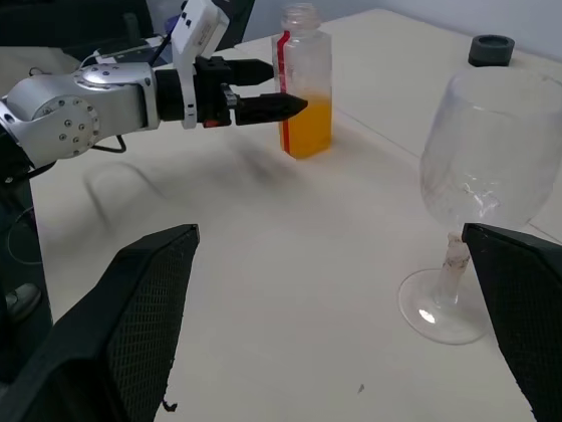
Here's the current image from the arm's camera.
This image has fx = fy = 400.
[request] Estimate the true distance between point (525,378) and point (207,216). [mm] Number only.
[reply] 317
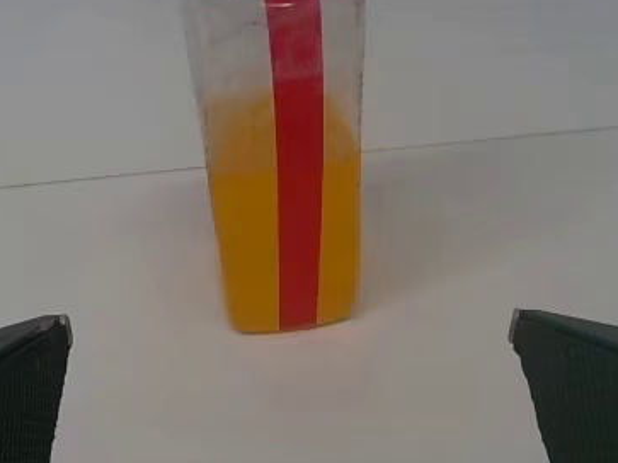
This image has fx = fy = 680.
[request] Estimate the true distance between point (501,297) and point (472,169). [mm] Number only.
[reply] 70
